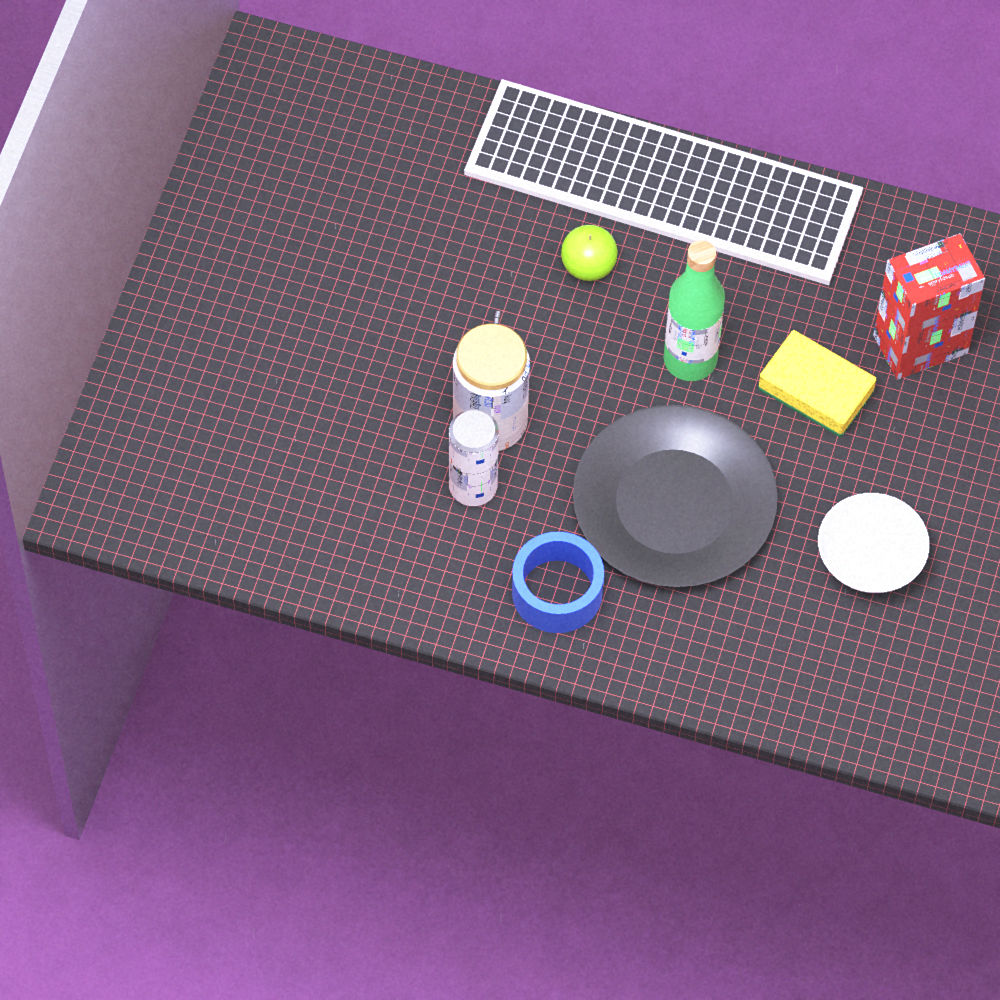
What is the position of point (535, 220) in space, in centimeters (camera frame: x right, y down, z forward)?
(4.0, -31.6, 467.8)

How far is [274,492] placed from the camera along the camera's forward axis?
4517 mm

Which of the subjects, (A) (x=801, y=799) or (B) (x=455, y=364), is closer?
(B) (x=455, y=364)

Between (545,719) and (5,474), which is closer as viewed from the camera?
(5,474)

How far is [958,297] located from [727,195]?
1.118ft

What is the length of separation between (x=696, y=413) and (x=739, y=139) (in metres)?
1.238

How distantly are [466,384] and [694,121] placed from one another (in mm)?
1392

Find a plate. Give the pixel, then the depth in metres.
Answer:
(675, 495), 4.516 metres

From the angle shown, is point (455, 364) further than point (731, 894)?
No

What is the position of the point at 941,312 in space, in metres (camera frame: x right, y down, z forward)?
(0.479, -0.203, 4.486)

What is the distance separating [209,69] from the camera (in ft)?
15.593

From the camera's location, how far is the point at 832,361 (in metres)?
4.562

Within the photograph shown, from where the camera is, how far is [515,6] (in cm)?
580.7

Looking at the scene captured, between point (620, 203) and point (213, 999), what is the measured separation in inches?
46.02

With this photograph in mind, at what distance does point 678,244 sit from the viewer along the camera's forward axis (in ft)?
15.308

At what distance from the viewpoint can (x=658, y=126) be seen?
472.1cm

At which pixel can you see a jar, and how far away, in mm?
[493,378], 4410 mm

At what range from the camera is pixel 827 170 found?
4.713 m

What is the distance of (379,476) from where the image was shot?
452.7 centimetres
